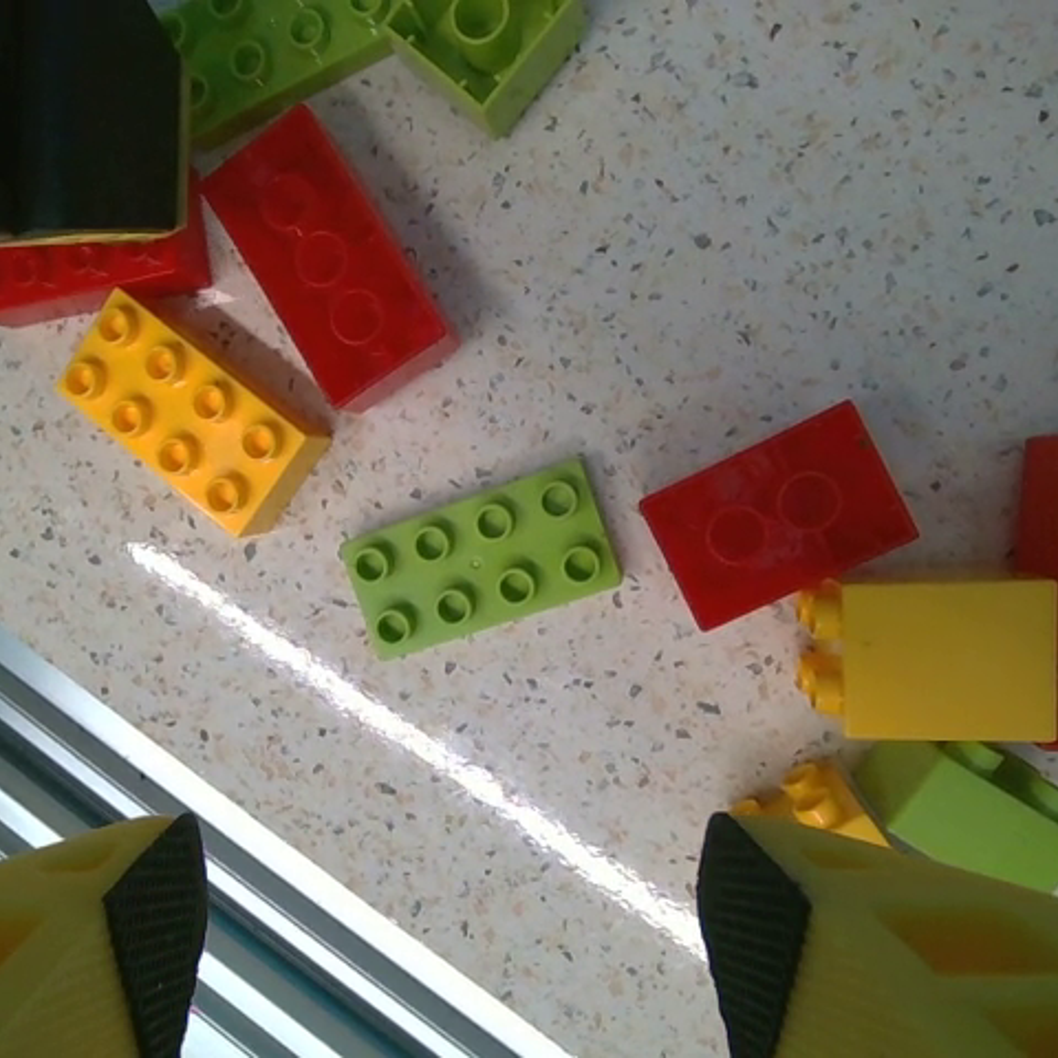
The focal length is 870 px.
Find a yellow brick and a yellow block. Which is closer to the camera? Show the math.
Yellow brick: pixel (239, 452), depth ≈ 20.7 cm
Yellow block: pixel (944, 660), depth ≈ 16.7 cm
Depths: 16.7 < 20.7
Answer: yellow block
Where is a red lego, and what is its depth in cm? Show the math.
Position in the image: (776, 519)
Endpoints: (673, 570), (885, 467)
Apparent span = √((885 - 673)² + (570 - 467)²) = 236 px
True span ≈ 4.7 cm
Depth = focal length × true span / apparent span = 870 × 4.7 / 236 = 17.3 cm
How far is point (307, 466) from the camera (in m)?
0.220
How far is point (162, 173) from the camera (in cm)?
16.6
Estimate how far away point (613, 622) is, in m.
0.212
